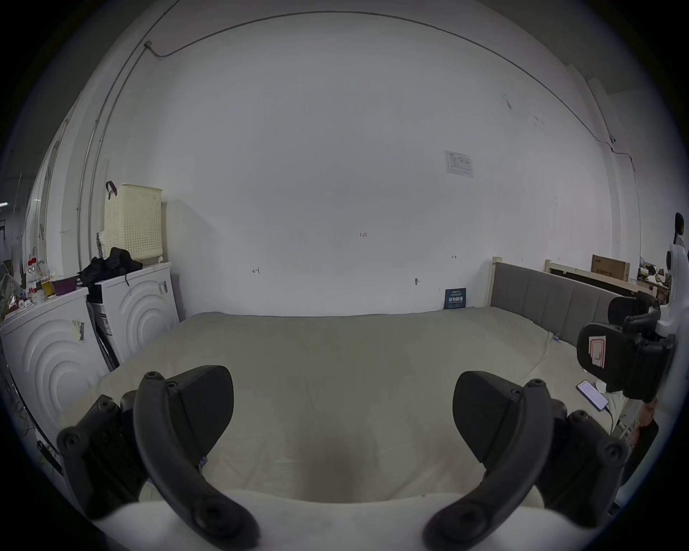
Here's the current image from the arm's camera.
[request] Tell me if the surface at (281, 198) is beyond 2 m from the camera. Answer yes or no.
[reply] no
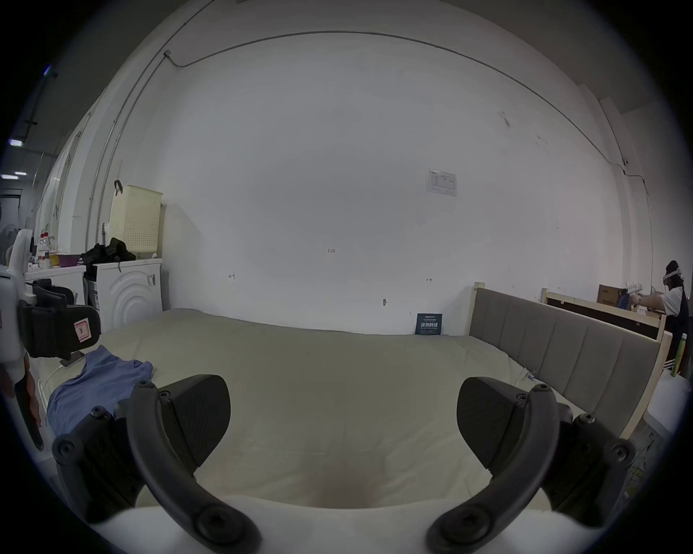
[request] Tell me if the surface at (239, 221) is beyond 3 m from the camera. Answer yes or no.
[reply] no
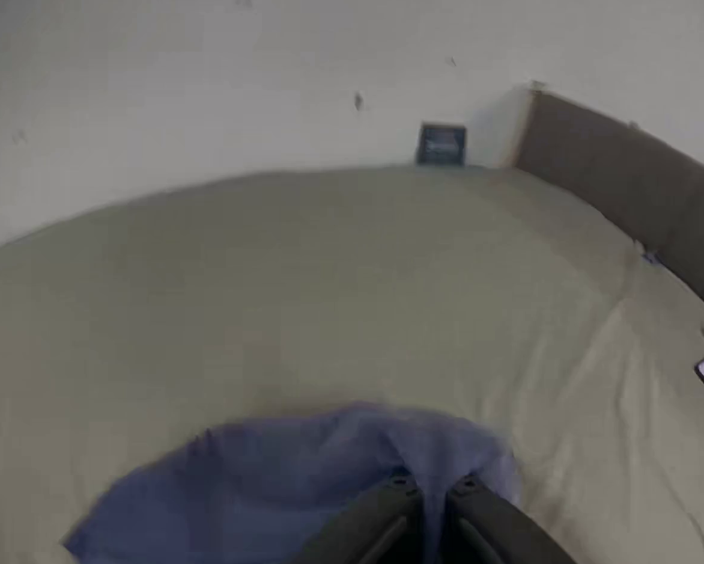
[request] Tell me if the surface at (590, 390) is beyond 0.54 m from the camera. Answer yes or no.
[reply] no
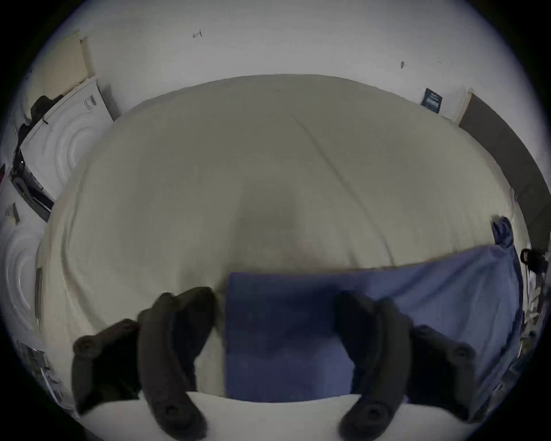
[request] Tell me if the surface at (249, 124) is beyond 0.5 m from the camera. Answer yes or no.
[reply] no
